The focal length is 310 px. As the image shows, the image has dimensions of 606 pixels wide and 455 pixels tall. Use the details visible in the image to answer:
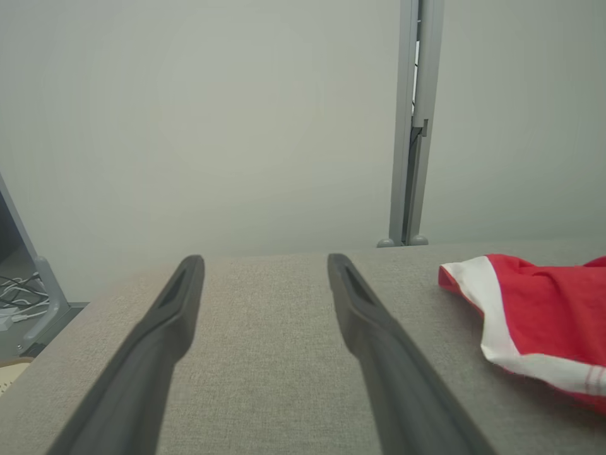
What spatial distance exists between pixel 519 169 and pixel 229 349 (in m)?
0.70

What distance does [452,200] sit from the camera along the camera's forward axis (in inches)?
28.76

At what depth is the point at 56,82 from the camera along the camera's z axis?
62.5 centimetres

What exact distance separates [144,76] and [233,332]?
588 millimetres

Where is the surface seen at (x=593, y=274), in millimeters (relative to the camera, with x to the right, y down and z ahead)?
(228, 37, 255)

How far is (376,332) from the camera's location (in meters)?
0.07

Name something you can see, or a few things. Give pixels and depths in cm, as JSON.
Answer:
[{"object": "garment", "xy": [562, 303], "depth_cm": 24.8}, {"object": "post", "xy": [418, 121], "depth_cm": 66.5}]

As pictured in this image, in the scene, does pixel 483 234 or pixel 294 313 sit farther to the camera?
pixel 483 234

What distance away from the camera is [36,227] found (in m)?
0.77

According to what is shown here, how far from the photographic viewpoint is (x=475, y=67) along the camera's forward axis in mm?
619

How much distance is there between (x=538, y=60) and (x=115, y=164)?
89.9cm

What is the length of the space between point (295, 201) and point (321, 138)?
5.93 inches

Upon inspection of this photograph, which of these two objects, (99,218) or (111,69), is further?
(99,218)

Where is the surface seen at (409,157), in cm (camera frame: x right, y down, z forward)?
(22.7, -14.9, 69.7)

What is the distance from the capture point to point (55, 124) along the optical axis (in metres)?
0.66

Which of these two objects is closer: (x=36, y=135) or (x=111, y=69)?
(x=111, y=69)

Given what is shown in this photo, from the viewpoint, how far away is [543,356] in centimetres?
21.4

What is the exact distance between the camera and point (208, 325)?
0.32m
